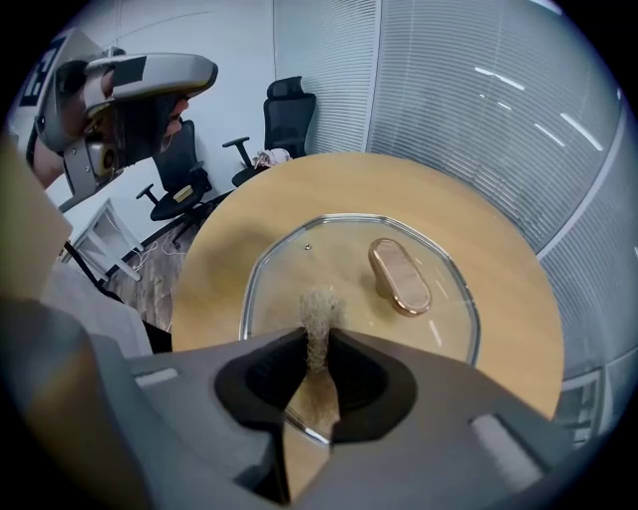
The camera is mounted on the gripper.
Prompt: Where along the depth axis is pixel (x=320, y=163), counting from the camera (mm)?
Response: 451

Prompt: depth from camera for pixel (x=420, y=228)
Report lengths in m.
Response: 0.255

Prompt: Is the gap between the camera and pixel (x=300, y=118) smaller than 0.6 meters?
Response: No.

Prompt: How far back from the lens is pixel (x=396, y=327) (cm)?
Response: 14.7

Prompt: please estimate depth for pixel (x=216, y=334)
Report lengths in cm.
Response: 13.8

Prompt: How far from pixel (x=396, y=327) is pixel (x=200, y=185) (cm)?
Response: 155.5

